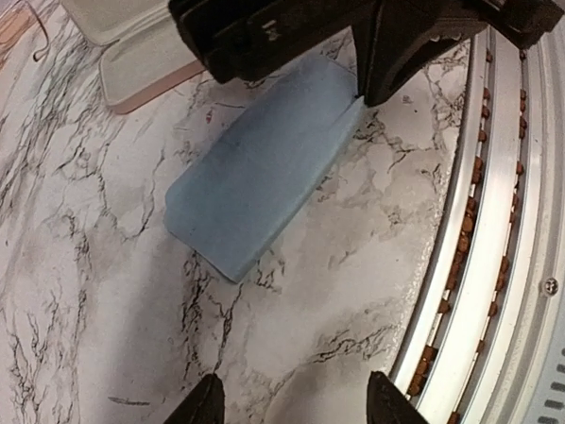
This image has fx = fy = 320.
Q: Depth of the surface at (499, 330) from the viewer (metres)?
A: 0.135 metres
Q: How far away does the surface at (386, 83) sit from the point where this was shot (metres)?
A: 0.148 metres
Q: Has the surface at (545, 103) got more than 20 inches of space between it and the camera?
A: no
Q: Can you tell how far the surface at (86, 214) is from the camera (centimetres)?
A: 18.1 centimetres
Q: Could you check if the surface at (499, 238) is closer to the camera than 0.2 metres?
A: yes
